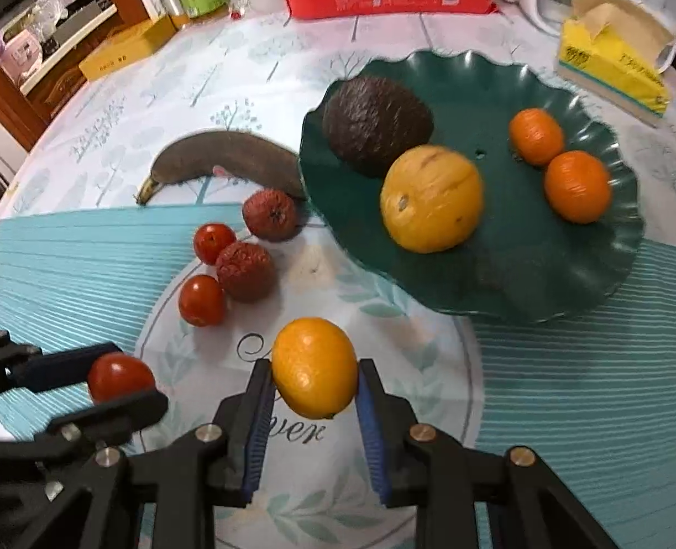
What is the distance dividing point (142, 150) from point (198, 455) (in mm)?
319

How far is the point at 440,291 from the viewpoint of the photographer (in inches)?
6.14

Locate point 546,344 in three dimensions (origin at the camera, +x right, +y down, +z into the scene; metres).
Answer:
(0.114, 0.037, 0.156)

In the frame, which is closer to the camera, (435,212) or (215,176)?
(435,212)

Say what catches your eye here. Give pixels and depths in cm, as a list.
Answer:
- small orange fruit [314, 374]: 9.8 cm
- green plate [561, 282]: 15.5 cm

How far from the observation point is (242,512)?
13.8 centimetres

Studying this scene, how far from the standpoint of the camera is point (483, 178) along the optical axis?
0.655 feet

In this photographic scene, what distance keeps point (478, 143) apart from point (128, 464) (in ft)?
0.840

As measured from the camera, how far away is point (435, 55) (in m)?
0.241

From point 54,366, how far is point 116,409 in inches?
1.75

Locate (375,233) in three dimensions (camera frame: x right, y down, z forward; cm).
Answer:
(2.0, -2.2, 18.2)

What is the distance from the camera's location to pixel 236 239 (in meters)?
0.196

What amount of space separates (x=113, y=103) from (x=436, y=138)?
441mm

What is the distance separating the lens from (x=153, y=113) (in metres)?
0.312

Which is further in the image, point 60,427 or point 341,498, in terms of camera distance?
point 341,498

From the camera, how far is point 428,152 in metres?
0.150

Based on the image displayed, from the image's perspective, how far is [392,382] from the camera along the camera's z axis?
16.1cm

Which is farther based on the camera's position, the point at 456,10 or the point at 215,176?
the point at 456,10
